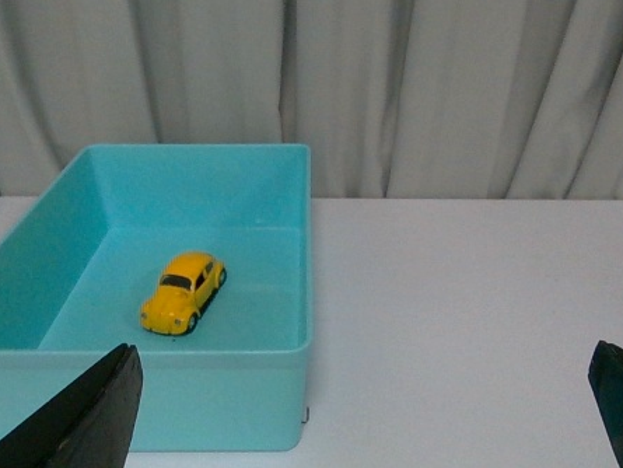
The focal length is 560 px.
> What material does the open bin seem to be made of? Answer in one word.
Plastic
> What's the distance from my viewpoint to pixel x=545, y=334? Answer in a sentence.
Its depth is about 49.1 centimetres.
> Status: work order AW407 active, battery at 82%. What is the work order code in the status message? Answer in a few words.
Work order AW407
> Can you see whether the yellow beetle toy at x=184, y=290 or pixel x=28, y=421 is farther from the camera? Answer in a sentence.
The yellow beetle toy at x=184, y=290, it's more distant.
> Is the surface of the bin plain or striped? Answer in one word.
Plain
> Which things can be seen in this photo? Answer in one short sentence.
A yellow toy car in a turquoise bin, a white table, a grey curtain and two dark gripper fingers are in view.
